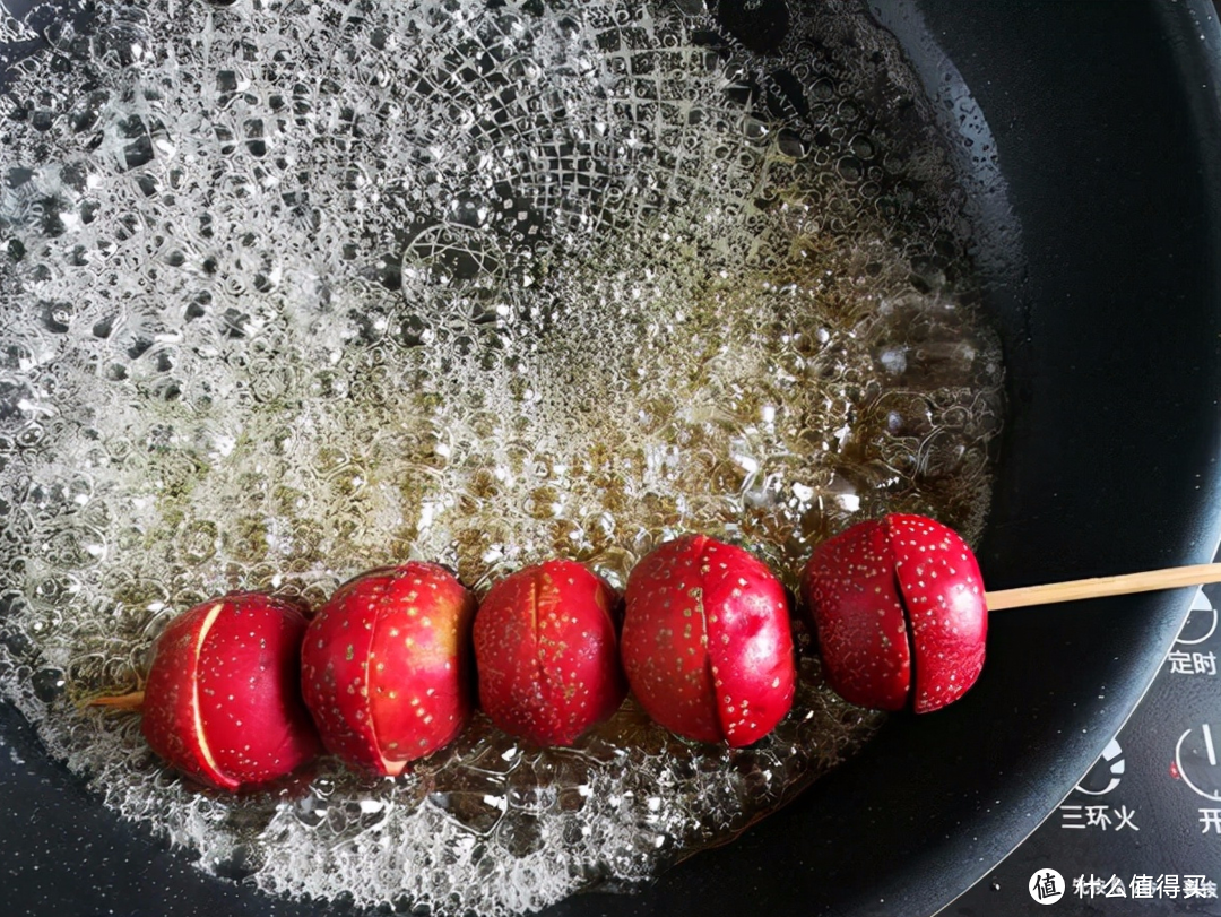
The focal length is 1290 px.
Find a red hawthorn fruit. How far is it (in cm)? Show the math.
Location: (710, 642)
Edges: (675, 539), (744, 745)
Span in pixels = sqrt((744 - 675)^2 + (745 - 539)^2) = 217 px
Physical span: about 2.9 cm
Distance from the camera = focal length * physical span / span in pixels = 1290 * 2.9 / 217 = 17.2 cm
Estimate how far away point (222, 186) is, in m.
0.22
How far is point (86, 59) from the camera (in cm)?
22.2
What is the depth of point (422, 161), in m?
0.23
